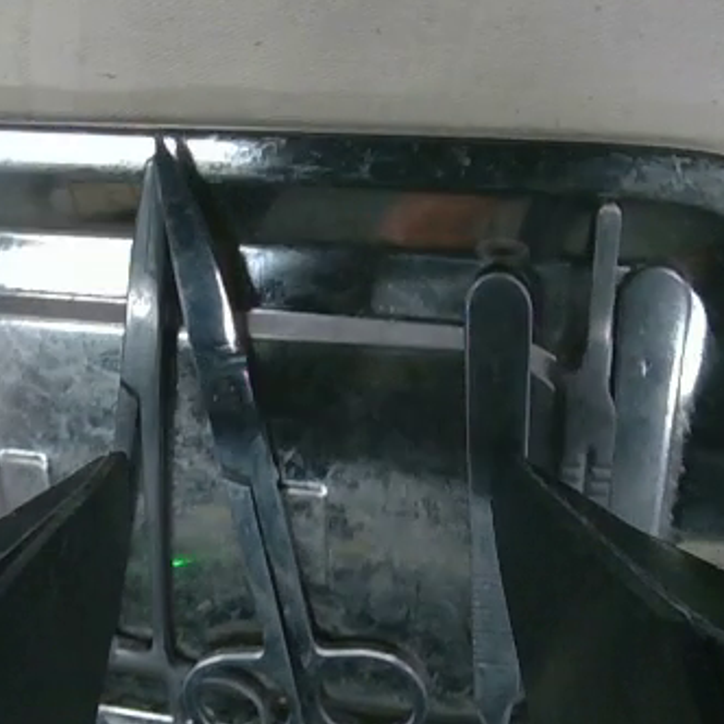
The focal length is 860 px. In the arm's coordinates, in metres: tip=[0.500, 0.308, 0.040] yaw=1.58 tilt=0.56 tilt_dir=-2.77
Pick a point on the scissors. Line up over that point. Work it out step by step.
Scissors: pixel (293, 664)
Spot straight below the gripper: (331, 432)
Offset right in the image ~ -0.009 m
Offset up in the image ~ -0.060 m
Image right, in the arm's axes = (cos(yaw), sin(yaw)) = (cos(1.58), sin(1.58)) = (-0.009, 1.000)
Image up, in the arm's axes = (-sin(yaw), cos(yaw)) = (-1.000, -0.009)
Move = offset right * image right + offset up * image up = -0.009 * (-0.009, 1.000) + (-0.060) * (-1.000, -0.009) = (0.060, -0.008) m
Target = tip + move = (0.500, 0.308) + (0.060, -0.008) = (0.560, 0.300) m
Length of the move = sqrt(0.060**2 + (-0.008)**2) = 0.061 m
Lined up to begin with (within 0.02 m)? 0.061 >= 0.02, so no
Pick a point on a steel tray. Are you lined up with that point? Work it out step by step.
Steel tray: pixel (356, 236)
Spot straight below the gripper: (331, 432)
Offset right in the image ~ 0.005 m
Offset up in the image ~ 0.039 m
Image right, in the arm's axes = (cos(yaw), sin(yaw)) = (cos(1.58), sin(1.58)) = (-0.009, 1.000)
Image up, in the arm's axes = (-sin(yaw), cos(yaw)) = (-1.000, -0.009)
Move = offset right * image right + offset up * image up = 0.005 * (-0.009, 1.000) + 0.039 * (-1.000, -0.009) = (-0.039, 0.005) m
Target = tip + move = (0.500, 0.308) + (-0.039, 0.005) = (0.461, 0.313) m
Length of the move = sqrt((-0.039)**2 + 0.005**2) = 0.039 m
Lined up (within 0.02 m)? 0.039 >= 0.02, so no
